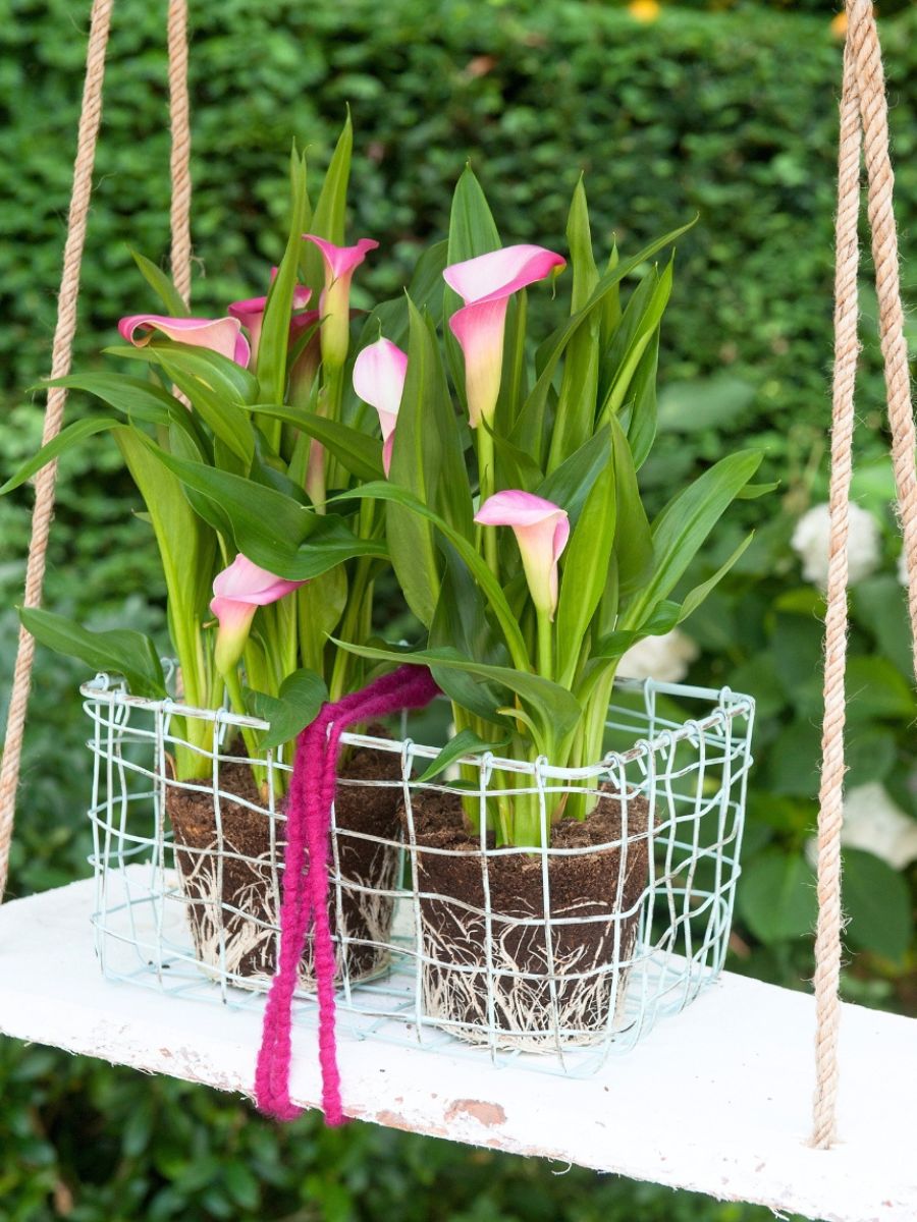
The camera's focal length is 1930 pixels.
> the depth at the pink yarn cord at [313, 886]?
Estimated at 96.7 centimetres.
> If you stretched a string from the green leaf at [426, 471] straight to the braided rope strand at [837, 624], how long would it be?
Approximately 21.8 centimetres.
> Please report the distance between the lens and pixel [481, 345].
Depth: 95.8 centimetres.
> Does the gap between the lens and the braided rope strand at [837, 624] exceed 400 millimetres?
Yes.
